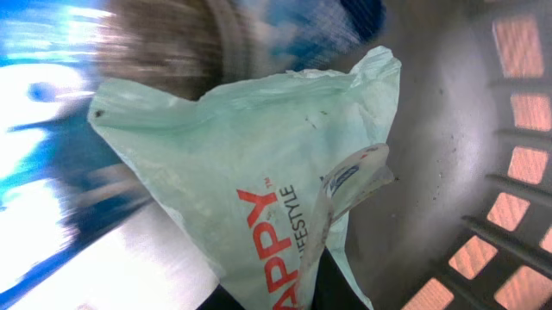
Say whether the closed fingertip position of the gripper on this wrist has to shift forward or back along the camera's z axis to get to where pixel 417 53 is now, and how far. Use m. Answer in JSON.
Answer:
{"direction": "forward", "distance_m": 0.018}

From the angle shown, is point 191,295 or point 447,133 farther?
point 447,133

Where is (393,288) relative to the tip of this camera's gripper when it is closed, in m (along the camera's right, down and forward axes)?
(0.060, 0.035, 0.048)

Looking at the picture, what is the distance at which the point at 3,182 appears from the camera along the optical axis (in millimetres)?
64

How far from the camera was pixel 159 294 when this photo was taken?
0.342 feet

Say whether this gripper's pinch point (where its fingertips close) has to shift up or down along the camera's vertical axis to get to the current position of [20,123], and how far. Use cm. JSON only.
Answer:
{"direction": "up", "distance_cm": 4.1}

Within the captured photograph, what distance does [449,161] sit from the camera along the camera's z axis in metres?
0.135

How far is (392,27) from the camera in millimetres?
108

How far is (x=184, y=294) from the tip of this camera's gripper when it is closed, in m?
0.043

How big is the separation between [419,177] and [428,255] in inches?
1.71

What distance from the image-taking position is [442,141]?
13.1 cm

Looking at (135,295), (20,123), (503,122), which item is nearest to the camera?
(20,123)

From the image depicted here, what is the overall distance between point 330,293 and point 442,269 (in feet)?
0.368

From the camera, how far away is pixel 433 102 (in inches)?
4.83

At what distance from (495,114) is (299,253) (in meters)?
0.115

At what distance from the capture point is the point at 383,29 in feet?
0.352

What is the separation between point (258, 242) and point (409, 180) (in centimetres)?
8.9

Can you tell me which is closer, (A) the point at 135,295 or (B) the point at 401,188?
(A) the point at 135,295

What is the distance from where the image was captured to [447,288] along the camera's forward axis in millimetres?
136

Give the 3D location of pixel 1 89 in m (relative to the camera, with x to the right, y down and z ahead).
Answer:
(-0.061, -0.015, 0.061)

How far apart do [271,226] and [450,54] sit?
10.3 centimetres

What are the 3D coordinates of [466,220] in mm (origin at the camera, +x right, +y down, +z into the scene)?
(97, 33, 143)

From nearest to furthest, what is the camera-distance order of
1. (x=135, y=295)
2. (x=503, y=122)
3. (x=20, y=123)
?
(x=20, y=123) < (x=135, y=295) < (x=503, y=122)

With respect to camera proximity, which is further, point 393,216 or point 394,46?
point 393,216

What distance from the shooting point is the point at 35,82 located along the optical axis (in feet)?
0.211

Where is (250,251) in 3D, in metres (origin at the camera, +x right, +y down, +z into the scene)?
(-0.007, 0.025, 0.072)
